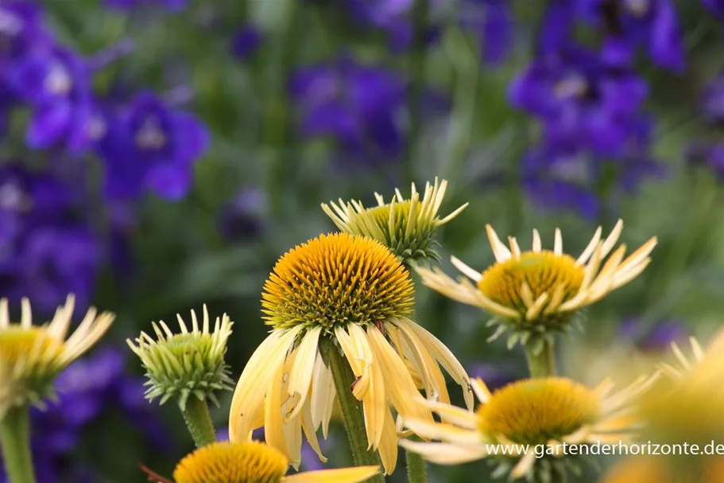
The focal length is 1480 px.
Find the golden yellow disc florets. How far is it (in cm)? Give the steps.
Pixel: (336, 284)
Edge pixels: (263, 292), (409, 276)
Size in pixels = √((409 − 263)² + (292 − 276)²) = 147 px
Physical size ≈ 3.6 cm
Depth = focal length × physical size / size in pixels = 1480 × 3.6 / 147 = 36.2 cm
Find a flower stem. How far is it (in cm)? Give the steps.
Pixel: (199, 422)
Edge pixels: (191, 397), (207, 444)
Size in pixels = √((207 − 191)² + (444 − 397)²) = 50 px
Physical size ≈ 1.2 cm
Depth = focal length × physical size / size in pixels = 1480 × 1.2 / 50 = 35.5 cm
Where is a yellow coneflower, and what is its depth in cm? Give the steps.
Pixel: (353, 326)
Edge pixels: (276, 448), (396, 259)
Size in pixels = √((396 − 276)² + (448 − 259)²) = 224 px
Physical size ≈ 5.4 cm
Depth = focal length × physical size / size in pixels = 1480 × 5.4 / 224 = 35.7 cm
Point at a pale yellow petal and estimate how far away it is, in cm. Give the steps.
Pixel: (303, 369)
Edge pixels: (291, 418), (314, 327)
Size in pixels = √((314 − 291)² + (418 − 327)²) = 94 px
Physical size ≈ 2.2 cm
Depth = focal length × physical size / size in pixels = 1480 × 2.2 / 94 = 34.6 cm
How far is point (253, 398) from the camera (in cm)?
34.6
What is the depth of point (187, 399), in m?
0.355
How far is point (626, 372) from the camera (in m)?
0.279
